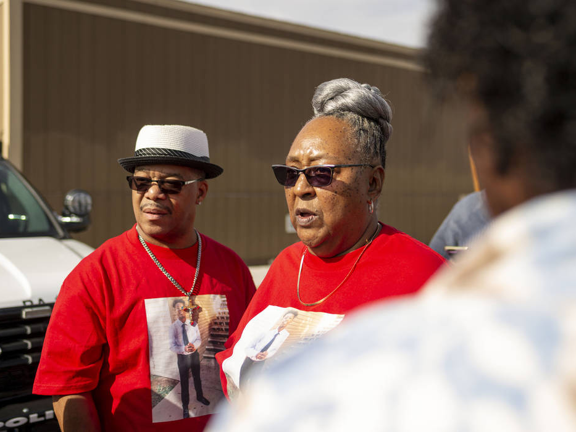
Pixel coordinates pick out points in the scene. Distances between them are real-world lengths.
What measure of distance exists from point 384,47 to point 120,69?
7.26 meters

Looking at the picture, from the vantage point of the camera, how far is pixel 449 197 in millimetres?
16778

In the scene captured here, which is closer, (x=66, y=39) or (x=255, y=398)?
(x=255, y=398)

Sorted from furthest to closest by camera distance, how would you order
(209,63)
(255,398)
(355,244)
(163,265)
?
(209,63)
(163,265)
(355,244)
(255,398)

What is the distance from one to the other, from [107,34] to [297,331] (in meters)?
10.3

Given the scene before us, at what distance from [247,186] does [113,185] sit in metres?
3.02

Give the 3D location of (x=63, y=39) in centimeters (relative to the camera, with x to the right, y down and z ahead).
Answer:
(-406, -318, 1035)

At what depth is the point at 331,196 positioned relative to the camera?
2.28m

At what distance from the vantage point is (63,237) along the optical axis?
460 centimetres

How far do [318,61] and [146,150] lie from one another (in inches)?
458

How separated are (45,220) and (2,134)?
20.0 ft

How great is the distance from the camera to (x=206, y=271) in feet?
9.06

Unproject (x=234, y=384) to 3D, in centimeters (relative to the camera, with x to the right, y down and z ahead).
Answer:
(-19, 60, 204)

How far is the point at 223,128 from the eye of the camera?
12.4 meters

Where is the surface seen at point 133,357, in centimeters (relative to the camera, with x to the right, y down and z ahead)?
(-65, 59, 241)

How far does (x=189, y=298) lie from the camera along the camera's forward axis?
8.57 ft

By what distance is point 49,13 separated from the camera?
1017 centimetres

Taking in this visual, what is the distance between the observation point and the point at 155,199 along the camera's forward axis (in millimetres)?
2815

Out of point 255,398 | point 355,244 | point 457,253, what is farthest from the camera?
point 457,253

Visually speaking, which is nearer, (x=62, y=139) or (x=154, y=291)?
(x=154, y=291)

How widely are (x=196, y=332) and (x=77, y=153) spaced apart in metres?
8.82

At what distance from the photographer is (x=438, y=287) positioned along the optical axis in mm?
696

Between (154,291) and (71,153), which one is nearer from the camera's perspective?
(154,291)
